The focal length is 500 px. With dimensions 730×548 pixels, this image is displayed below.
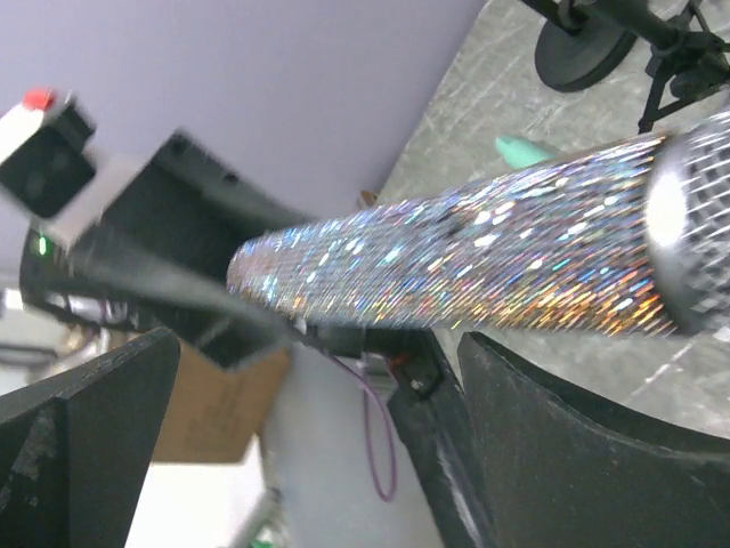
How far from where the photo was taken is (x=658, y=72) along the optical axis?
35.2 centimetres

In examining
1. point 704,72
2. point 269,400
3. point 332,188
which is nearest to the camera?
point 704,72

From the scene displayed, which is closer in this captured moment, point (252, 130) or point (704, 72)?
point (704, 72)

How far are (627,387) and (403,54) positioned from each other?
1.802 feet

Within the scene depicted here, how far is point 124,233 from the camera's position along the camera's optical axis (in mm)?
230

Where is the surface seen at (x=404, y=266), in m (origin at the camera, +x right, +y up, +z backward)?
(0.010, 0.002, -0.124)

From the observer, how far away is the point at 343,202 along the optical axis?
0.87 m

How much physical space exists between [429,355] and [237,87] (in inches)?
18.06

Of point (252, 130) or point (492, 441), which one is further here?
point (252, 130)

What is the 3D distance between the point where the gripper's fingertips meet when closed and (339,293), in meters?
0.01

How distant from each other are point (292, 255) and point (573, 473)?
123 mm

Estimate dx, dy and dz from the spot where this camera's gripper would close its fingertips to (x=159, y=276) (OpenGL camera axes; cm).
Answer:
(-8.3, 1.7, -7.9)

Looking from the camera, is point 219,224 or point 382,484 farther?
point 382,484

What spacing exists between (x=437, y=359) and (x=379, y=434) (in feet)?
0.52

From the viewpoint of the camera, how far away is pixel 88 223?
0.781 ft

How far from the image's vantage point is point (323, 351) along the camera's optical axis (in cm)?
60.3

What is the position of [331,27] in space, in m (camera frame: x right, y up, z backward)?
(-0.048, 0.342, -0.683)

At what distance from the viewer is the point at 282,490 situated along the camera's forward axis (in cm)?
94.4

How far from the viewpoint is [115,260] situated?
8.95 inches

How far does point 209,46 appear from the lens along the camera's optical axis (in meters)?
0.65

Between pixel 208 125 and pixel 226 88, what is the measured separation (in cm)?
6.2

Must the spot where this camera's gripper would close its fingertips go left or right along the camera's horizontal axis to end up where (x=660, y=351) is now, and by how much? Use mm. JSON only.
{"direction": "right", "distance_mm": 243}

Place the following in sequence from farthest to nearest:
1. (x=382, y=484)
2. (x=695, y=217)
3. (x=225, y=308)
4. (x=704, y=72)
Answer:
(x=382, y=484) > (x=704, y=72) > (x=225, y=308) > (x=695, y=217)

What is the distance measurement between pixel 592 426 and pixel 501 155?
0.56 m

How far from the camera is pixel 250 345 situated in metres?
0.24

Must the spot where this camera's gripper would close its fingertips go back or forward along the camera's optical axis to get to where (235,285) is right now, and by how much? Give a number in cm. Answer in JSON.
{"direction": "forward", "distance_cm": 7.4}

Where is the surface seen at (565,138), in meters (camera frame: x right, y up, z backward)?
(0.203, 0.138, -0.515)
